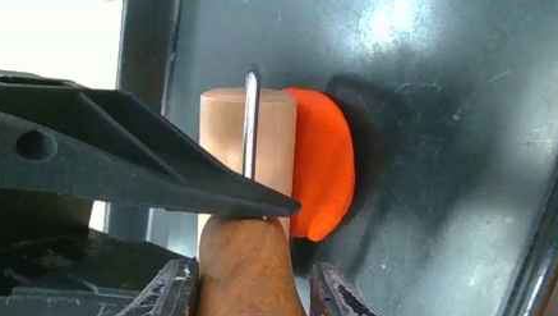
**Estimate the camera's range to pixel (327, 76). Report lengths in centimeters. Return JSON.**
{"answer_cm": 24.4}

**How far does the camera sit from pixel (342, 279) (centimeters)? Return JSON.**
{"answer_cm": 12.7}

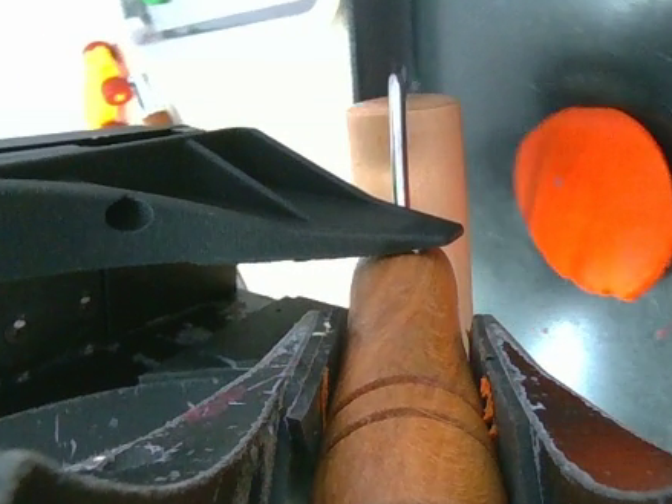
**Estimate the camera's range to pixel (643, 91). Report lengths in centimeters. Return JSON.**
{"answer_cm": 19.8}

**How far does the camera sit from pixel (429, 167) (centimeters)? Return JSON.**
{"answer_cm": 19.6}

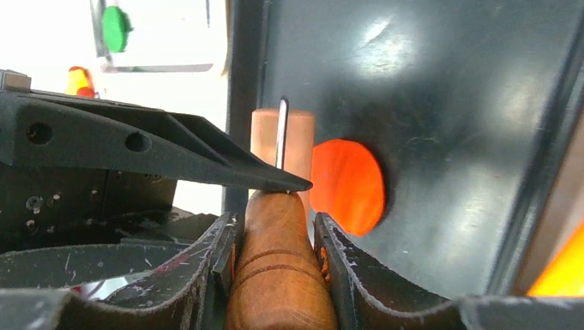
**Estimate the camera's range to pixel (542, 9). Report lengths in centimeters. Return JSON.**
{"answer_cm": 17.2}

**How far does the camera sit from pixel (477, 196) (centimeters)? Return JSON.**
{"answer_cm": 20.7}

